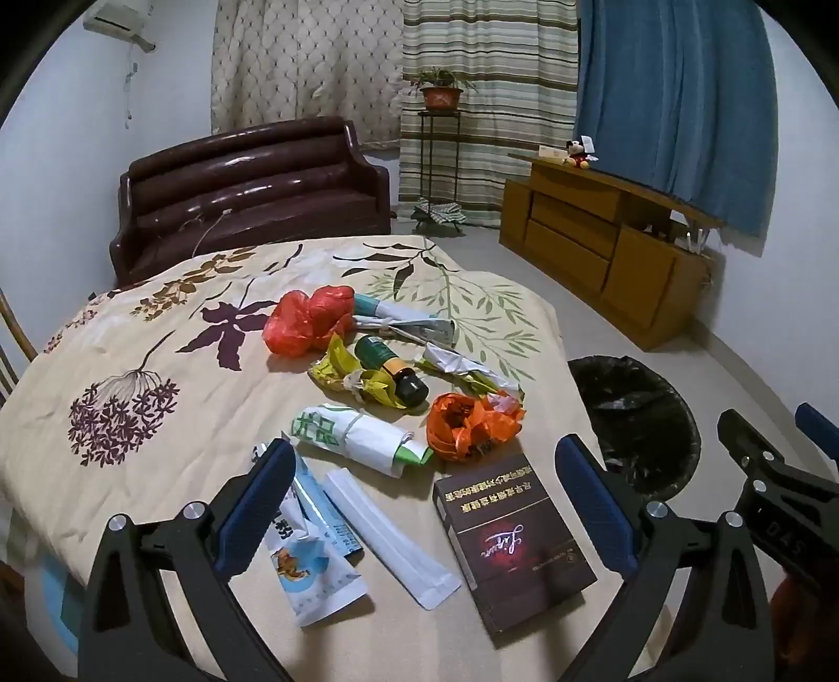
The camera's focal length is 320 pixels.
The physical width of the white roll comes out to 1.1 in.
Between the white roll at (357, 433) and the dark box at (512, 541), the distance is 4.0 in.
As the crow flies, the white sleeve at (388, 541) to the blue pouch at (307, 567) is 1.7 in.
